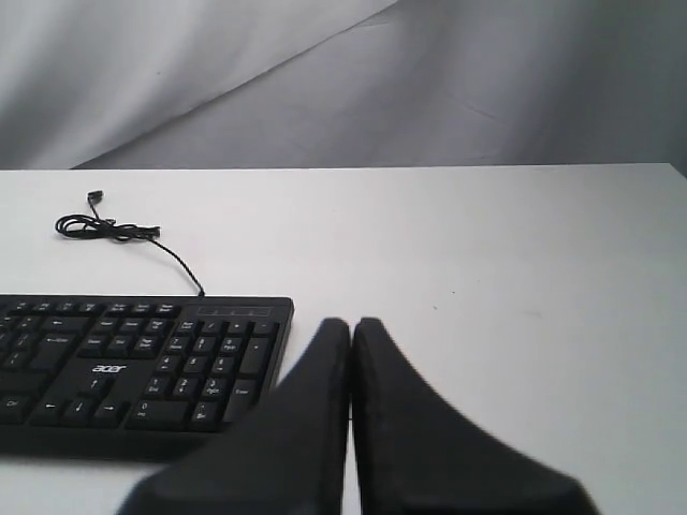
depth at point (286,124) (inches):
38
point (427,322) camera distance (inches):
17
point (376,329) vs point (473,83) closest:
point (376,329)
distance between point (427,322) and point (202,84) (inches):
27
distant one of point (439,330), point (202,84):
point (202,84)
